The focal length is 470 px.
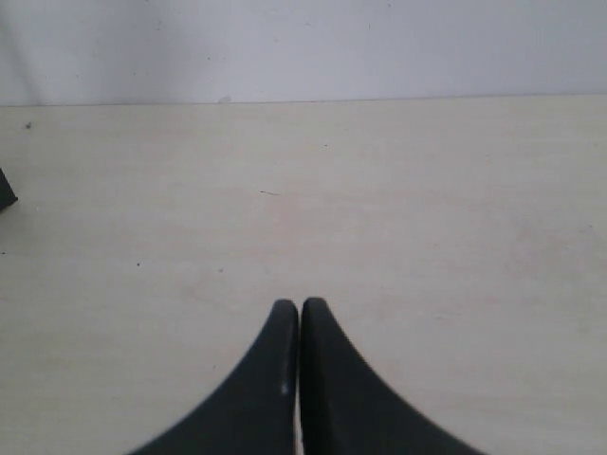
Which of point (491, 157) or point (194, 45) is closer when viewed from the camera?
point (491, 157)

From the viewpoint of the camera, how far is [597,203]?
1.437ft

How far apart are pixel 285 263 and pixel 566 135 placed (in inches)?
14.83

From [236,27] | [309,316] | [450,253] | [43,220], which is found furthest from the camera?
[236,27]

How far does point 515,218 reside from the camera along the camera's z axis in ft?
1.401

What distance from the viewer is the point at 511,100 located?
63.8 cm

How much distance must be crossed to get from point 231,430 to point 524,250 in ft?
1.248

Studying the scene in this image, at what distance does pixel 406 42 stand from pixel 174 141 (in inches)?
13.19

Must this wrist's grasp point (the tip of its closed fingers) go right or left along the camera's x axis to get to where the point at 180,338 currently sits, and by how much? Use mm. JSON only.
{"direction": "left", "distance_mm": 87}

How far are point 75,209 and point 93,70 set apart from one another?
302 millimetres

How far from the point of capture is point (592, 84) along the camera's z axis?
638mm

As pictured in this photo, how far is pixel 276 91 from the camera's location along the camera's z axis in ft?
2.255

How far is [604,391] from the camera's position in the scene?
284 mm

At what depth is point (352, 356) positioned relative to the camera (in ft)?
0.286

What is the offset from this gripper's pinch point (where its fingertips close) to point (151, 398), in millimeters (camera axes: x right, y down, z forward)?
(-96, 90, 181)

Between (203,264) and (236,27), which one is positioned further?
(236,27)

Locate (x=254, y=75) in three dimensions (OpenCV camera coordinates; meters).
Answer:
(-0.069, -0.192, 0.677)

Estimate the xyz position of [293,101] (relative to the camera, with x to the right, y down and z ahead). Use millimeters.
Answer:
(-13, -156, 688)

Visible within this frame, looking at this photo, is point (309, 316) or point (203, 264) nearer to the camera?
point (309, 316)

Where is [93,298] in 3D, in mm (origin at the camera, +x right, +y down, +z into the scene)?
(-168, 73, 380)

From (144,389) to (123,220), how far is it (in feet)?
0.676

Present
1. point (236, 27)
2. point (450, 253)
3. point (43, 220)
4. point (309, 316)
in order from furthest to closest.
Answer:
point (236, 27)
point (43, 220)
point (450, 253)
point (309, 316)

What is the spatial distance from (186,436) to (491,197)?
1.452 ft

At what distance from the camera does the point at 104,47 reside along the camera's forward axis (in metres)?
0.678

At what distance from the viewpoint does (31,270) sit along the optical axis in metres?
0.415

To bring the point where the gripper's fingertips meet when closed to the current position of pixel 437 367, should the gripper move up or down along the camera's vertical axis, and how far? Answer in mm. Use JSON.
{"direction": "down", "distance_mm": 72}

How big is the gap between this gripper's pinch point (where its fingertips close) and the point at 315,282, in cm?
25.7
